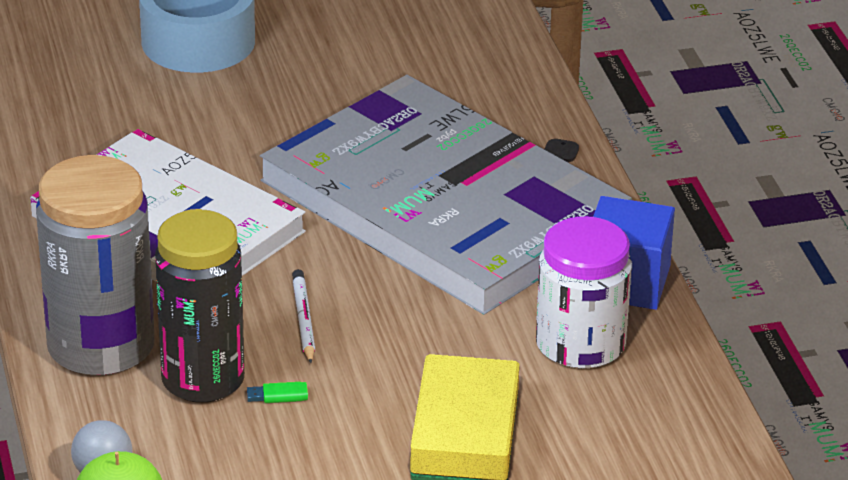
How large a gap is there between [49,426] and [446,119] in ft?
1.522

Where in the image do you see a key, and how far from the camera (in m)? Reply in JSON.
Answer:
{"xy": [562, 149], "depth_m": 2.353}

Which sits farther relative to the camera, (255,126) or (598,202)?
(255,126)

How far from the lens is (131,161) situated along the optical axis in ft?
7.553

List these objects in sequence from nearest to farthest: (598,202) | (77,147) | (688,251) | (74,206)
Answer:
(74,206)
(598,202)
(77,147)
(688,251)

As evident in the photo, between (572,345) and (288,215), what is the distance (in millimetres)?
272

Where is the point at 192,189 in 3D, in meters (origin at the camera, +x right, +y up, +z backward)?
(-0.183, 0.040, -2.272)

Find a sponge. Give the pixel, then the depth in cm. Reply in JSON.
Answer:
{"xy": [464, 419], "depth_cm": 203.0}

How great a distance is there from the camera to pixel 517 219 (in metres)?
2.237

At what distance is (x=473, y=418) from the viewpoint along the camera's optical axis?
79.98 inches

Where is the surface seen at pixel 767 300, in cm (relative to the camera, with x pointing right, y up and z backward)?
(43.2, -7.6, -361.2)

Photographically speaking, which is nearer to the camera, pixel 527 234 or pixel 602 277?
pixel 602 277

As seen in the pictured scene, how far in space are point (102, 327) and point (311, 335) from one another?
162 mm

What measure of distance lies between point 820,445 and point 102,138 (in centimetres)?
130.2

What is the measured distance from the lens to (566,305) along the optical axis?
2091 mm

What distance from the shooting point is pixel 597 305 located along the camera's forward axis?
208.8 cm

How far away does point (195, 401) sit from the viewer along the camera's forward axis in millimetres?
2085

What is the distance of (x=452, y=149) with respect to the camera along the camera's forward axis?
7.588 ft

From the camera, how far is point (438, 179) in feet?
7.476
